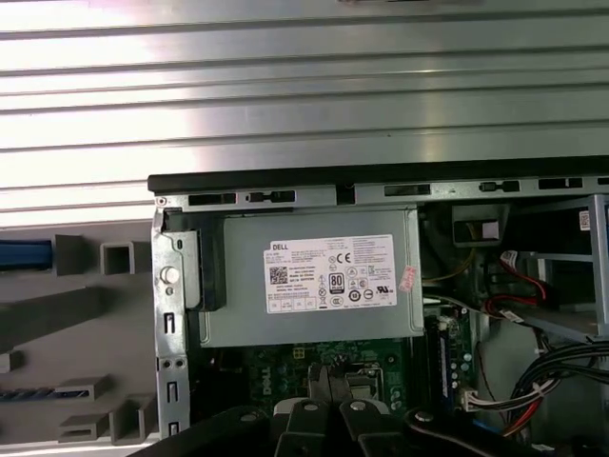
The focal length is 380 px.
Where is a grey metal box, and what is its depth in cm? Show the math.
Pixel: (244, 323)
Endpoints: (227, 280), (419, 270)
Size in the image = √((419 − 227)² + (280 − 270)²) = 192 px
True size ≈ 11.4 cm
Distance = focal length × true size ÷ size in the image = 380 × 11.4 ÷ 192 = 22.6 cm
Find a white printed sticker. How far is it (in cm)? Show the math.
Pixel: (322, 273)
Endpoints: (266, 277), (394, 270)
Size in the image = √((394 − 266)² + (277 − 270)²) = 128 px
True size ≈ 7.6 cm
Distance = focal length × true size ÷ size in the image = 380 × 7.6 ÷ 128 = 22.6 cm
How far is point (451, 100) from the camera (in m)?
0.385
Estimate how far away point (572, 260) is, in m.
0.249
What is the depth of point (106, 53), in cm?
37.8
